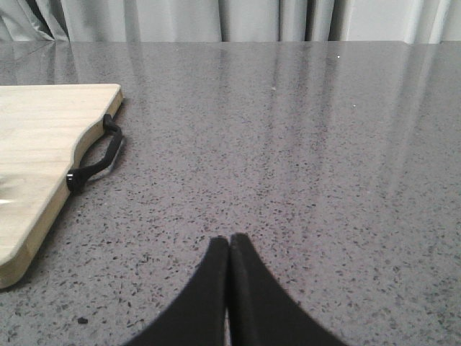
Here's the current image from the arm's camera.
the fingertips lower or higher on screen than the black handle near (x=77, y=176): lower
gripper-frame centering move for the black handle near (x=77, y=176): left: 0.108 metres and down: 0.024 metres
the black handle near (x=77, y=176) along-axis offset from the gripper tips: 0.132 metres
